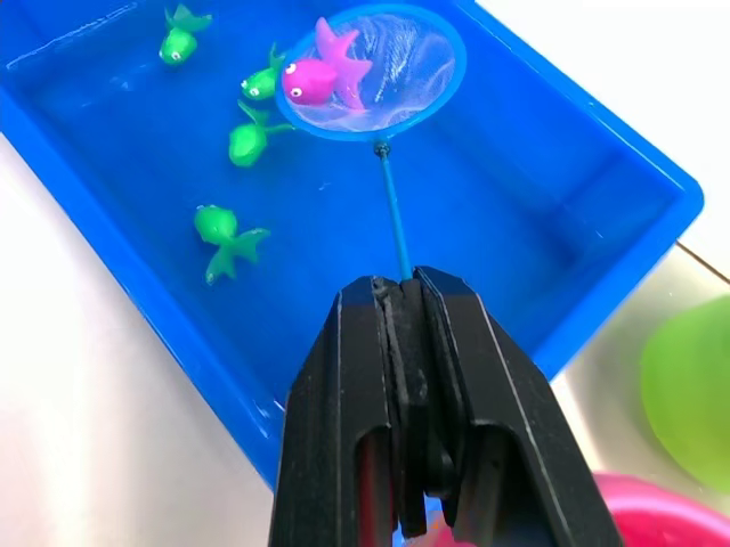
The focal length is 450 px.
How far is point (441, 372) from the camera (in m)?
0.07
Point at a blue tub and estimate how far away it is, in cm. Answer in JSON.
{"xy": [533, 196], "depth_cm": 22.3}
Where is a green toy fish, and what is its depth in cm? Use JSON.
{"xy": [180, 45], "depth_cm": 23.4}
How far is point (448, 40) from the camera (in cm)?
17.2
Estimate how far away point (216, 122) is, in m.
0.23
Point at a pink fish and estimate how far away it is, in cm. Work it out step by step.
Pixel: (313, 80)
Opposite edges: (300, 59), (367, 72)
Apparent span = sqrt((367 - 300)**2 + (72 - 59)**2) = 68 px
Actual span ~ 2.7 cm
Distance from the camera = focal length * actual span / apparent span = 450 * 2.7 / 68 = 17.9 cm
